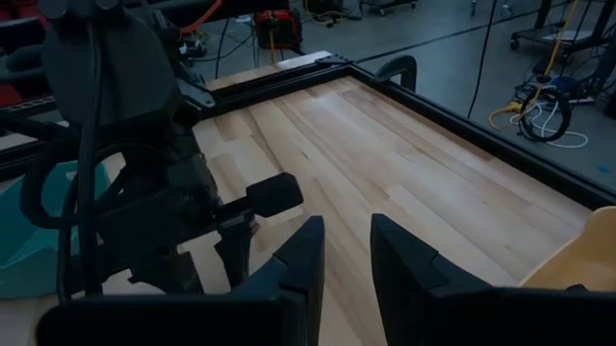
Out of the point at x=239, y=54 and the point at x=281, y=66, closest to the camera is the point at x=281, y=66.
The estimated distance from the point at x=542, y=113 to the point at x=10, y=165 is 2345 mm.
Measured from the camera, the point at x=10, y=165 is 468 mm away.
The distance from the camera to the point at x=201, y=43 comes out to 3672 mm.
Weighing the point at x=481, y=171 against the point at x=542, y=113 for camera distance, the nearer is the point at x=481, y=171.
